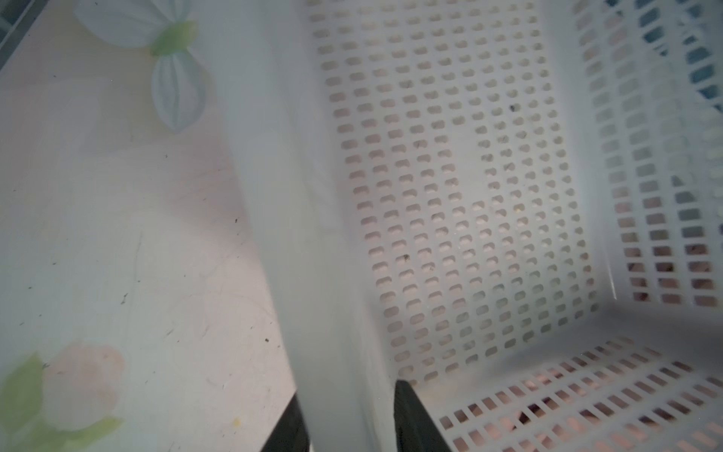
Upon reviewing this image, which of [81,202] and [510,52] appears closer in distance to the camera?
[81,202]

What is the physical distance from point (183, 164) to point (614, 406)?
26.7cm

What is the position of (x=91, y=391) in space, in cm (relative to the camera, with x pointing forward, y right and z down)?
(13.8, -14.3, 7.5)

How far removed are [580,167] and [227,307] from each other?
24.2 cm

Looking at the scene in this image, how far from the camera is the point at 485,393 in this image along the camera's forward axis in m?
0.15

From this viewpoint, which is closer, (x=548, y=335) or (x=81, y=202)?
(x=81, y=202)

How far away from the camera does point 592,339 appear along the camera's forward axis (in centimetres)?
16.2

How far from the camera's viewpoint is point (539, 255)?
164mm

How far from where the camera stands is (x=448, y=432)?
13.5cm

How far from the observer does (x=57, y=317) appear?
0.444ft

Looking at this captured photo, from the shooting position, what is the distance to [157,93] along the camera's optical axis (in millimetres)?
146

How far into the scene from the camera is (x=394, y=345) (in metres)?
0.14

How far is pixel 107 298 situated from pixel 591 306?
0.30 m

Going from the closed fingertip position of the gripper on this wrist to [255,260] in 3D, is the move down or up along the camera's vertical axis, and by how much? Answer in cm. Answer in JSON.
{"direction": "up", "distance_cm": 4.2}

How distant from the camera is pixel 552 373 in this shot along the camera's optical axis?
0.15 meters

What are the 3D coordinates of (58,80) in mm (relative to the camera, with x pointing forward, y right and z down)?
(136, -157, -83)

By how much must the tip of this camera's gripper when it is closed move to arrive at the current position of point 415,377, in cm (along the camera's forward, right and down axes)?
(5.3, 3.8, 2.1)

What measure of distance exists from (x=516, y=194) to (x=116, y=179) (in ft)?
0.78

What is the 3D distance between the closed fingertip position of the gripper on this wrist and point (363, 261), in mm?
66

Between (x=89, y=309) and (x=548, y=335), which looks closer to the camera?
(x=89, y=309)

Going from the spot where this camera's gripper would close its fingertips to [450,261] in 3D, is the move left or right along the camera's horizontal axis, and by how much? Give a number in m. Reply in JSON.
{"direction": "right", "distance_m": 0.060}

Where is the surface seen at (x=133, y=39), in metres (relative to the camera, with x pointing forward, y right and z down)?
(0.143, -0.123, -0.109)

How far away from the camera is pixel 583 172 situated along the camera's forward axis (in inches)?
6.63

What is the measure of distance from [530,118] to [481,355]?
146 mm

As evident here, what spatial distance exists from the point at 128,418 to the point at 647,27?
13.60 inches
